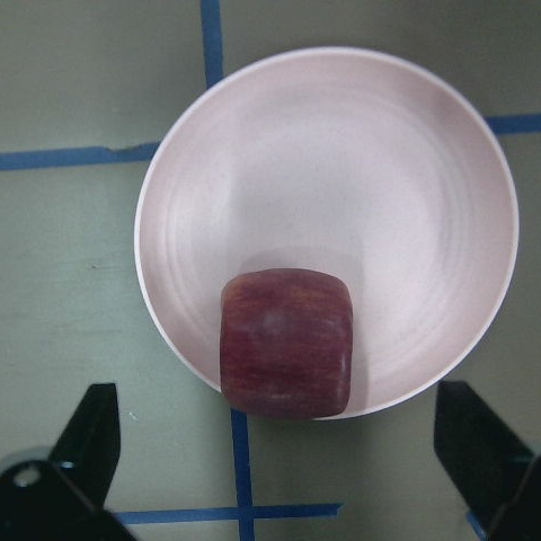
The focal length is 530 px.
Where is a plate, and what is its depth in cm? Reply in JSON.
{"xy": [339, 162], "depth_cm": 28.4}
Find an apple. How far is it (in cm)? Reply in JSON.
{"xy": [285, 348], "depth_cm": 23.4}
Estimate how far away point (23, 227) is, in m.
0.301
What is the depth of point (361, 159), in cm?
28.3
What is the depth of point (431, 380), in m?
0.290
